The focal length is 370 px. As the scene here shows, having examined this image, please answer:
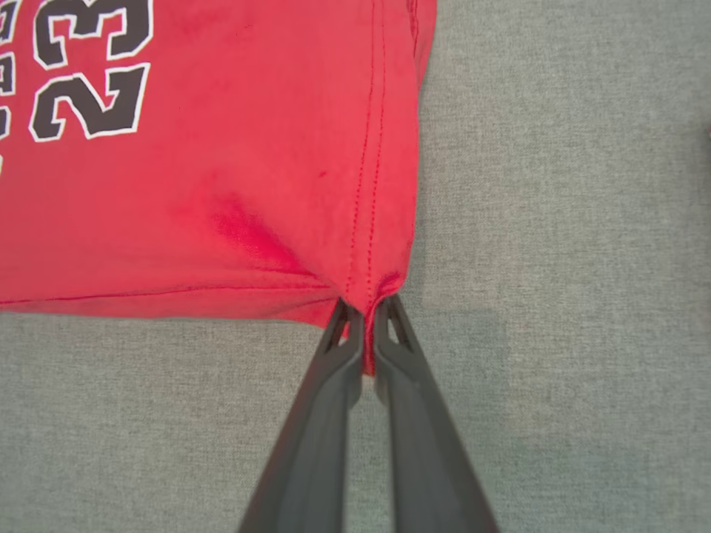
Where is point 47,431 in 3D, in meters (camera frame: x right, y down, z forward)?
(-0.156, 0.084, 0.178)

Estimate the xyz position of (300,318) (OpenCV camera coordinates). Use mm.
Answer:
(-24, 23, 159)

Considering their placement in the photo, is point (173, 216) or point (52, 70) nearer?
point (173, 216)

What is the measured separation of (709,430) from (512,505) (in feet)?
0.286

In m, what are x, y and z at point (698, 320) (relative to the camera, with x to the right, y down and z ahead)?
(0.145, 0.023, 0.151)

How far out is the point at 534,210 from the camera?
0.164m

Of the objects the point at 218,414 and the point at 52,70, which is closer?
the point at 218,414

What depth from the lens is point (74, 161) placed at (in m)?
0.185

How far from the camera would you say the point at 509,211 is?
0.540 feet

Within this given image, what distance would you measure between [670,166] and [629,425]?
11.5 centimetres

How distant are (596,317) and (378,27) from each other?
158mm

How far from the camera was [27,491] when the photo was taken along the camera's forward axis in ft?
0.583

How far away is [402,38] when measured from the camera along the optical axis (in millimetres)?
159

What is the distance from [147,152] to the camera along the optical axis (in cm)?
18.0

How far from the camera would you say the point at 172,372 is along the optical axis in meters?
0.172

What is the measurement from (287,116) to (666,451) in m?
0.216

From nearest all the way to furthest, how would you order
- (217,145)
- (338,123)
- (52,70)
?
(338,123) < (217,145) < (52,70)

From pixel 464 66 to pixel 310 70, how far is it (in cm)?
7.7

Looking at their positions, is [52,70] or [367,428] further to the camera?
[52,70]

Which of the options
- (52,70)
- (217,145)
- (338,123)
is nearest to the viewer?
(338,123)

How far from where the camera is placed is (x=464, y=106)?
176 mm

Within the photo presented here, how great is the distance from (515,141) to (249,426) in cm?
18.0

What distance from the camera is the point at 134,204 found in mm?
175
